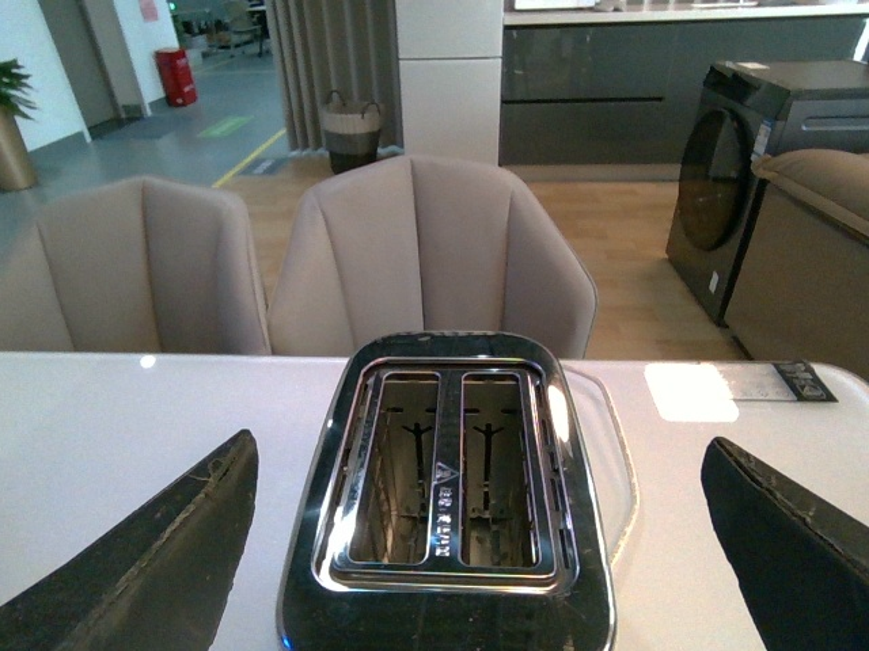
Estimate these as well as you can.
Input: In the wrist camera image, what side-to-side and up-down translation aligns the tool tip with the toaster at (444, 506)? A rough figure will do. Reply in plain English.
Output: I'd say 3 millimeters to the left and 140 millimeters down.
Input: If the end effector travels 150 millimeters straight along where it's pointed, does it stop short of the toaster at (444, 506)?
Output: No
